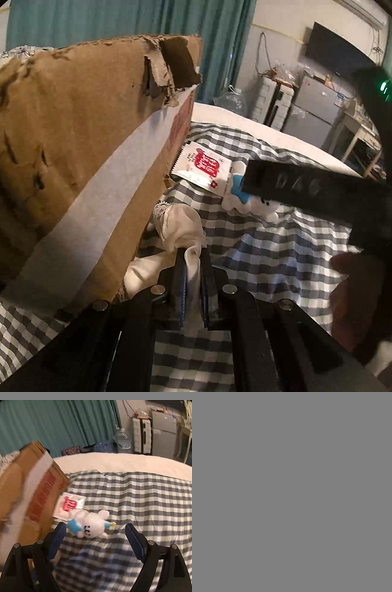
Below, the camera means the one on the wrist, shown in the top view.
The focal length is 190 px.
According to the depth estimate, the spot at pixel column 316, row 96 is 108.9 cm from the camera.
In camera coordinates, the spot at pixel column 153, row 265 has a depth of 10.7 cm.
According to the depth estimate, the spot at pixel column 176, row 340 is 10.7 cm from the camera.
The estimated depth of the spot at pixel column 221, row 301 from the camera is 6.9 cm.
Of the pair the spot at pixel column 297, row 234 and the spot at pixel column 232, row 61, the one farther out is the spot at pixel column 232, row 61.
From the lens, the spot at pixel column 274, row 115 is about 131.9 cm away.
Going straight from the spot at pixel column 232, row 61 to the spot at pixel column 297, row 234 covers 190.3 cm.
